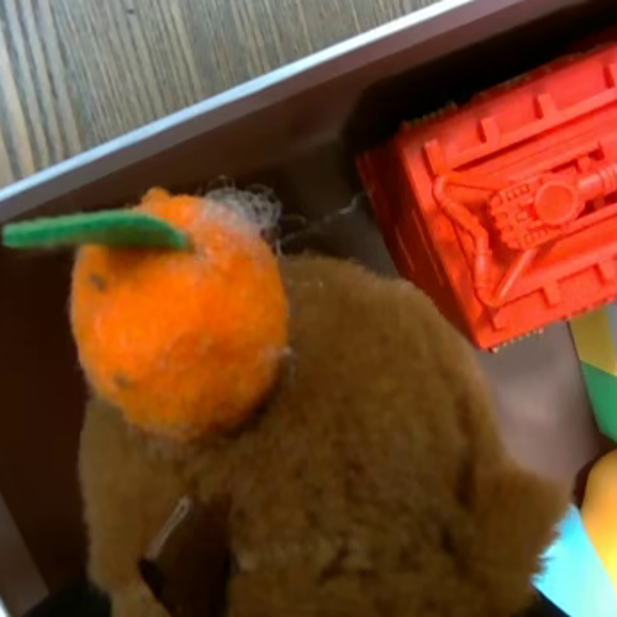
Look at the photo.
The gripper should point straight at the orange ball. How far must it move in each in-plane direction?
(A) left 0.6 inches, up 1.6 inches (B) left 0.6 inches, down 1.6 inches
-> A
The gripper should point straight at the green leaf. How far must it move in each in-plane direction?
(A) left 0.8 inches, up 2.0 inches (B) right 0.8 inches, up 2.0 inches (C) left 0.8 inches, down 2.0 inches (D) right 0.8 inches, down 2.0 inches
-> A
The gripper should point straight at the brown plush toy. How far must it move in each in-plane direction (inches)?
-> right 0.0 inches, up 0.8 inches
